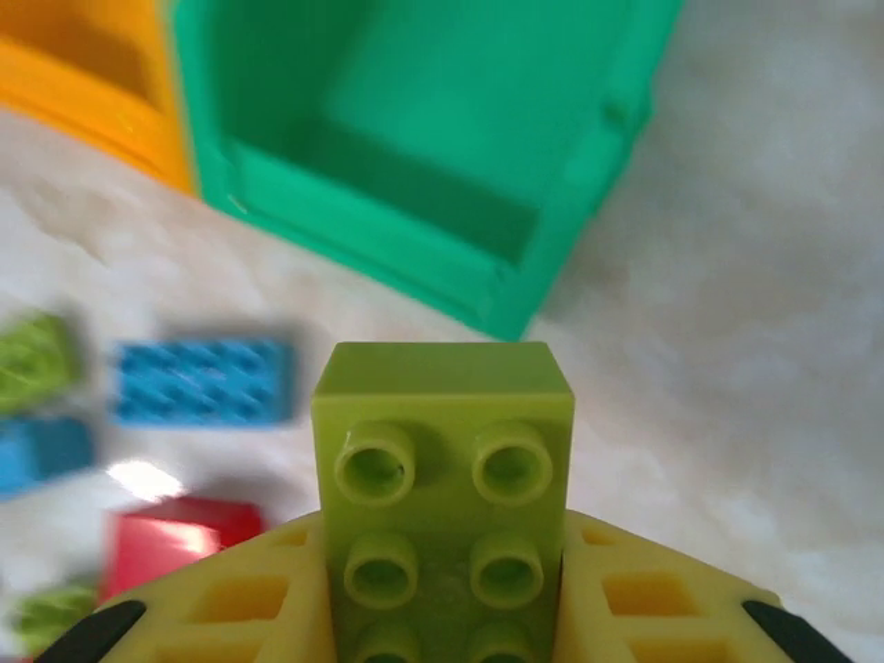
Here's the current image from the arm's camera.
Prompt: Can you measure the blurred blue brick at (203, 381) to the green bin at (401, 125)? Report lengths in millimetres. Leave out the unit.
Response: 120

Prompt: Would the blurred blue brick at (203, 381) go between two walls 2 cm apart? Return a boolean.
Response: false

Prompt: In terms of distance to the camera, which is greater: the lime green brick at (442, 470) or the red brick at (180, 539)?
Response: red brick

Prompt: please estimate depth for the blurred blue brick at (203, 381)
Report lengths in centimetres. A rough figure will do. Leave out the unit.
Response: 19

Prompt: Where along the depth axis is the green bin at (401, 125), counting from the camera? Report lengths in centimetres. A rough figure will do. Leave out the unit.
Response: 21

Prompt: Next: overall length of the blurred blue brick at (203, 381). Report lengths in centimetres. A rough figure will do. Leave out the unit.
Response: 6

